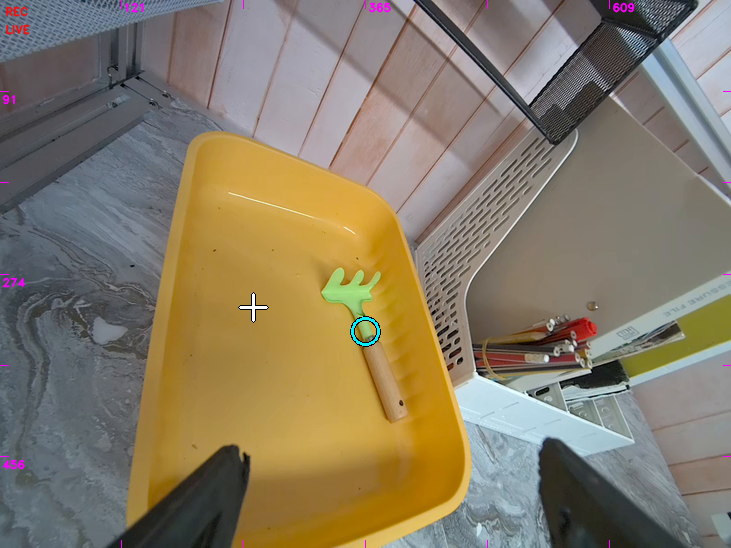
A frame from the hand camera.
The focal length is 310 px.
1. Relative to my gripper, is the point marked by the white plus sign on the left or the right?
left
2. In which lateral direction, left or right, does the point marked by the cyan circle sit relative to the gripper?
left
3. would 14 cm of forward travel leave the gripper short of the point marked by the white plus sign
yes
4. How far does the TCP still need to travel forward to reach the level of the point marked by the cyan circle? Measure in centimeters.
23.0 cm
